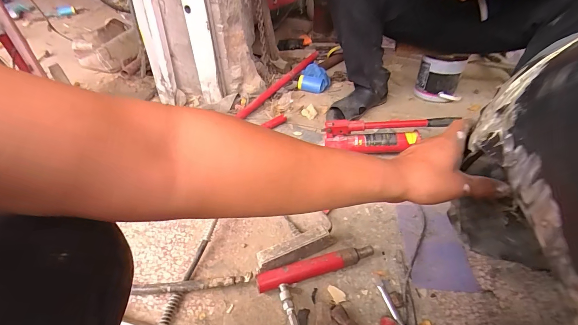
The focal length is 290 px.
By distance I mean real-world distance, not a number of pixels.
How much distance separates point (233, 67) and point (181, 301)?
31.57 inches

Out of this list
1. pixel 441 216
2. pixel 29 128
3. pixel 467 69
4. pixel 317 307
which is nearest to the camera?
pixel 29 128

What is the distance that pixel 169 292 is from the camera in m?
0.624

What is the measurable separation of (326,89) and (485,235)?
902mm

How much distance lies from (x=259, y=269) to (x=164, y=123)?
0.476 meters

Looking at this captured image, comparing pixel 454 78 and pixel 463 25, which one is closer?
pixel 463 25

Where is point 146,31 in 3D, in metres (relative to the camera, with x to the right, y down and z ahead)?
(-0.509, -0.468, 1.049)

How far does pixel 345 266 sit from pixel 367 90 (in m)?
0.645

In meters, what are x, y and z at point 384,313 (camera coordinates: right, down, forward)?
(0.191, 0.302, 0.585)

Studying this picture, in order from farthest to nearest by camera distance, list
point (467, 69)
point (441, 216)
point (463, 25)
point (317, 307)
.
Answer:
point (467, 69), point (463, 25), point (441, 216), point (317, 307)

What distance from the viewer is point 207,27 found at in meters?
0.983

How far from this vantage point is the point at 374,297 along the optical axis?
610 millimetres

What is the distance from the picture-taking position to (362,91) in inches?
41.50

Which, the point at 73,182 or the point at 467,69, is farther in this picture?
the point at 467,69

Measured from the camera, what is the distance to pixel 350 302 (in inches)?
23.74

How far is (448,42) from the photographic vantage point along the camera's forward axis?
3.205ft

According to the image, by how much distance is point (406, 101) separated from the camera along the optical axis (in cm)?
116.6

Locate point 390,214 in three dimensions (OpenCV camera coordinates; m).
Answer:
(0.263, 0.136, 0.764)

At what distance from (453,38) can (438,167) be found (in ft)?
2.686

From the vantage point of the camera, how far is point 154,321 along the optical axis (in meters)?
0.586

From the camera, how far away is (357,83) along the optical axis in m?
1.050

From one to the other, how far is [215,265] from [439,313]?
482 millimetres

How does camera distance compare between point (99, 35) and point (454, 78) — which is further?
point (99, 35)
